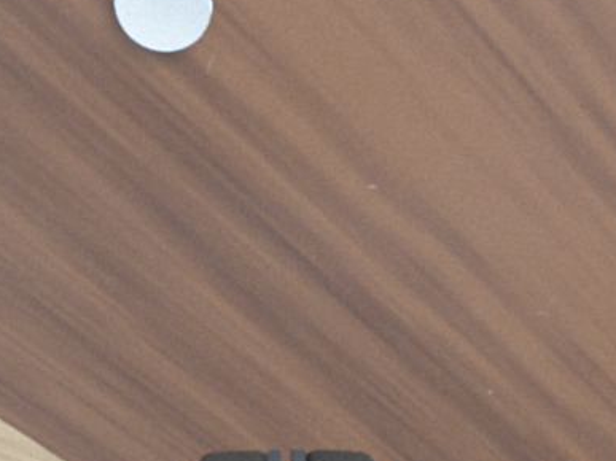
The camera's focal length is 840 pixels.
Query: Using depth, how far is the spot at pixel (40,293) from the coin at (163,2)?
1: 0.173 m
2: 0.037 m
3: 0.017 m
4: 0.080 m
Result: 4
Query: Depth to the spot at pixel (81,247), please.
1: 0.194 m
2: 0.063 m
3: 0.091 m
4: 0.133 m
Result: 1
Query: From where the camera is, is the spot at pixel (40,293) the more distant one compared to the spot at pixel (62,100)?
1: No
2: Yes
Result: 2
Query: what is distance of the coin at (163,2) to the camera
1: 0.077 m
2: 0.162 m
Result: 2
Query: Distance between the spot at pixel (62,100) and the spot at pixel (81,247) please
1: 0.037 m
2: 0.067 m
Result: 1
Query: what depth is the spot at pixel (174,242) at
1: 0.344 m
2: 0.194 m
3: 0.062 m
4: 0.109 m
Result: 2
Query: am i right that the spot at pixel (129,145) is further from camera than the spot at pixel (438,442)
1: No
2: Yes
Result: 1
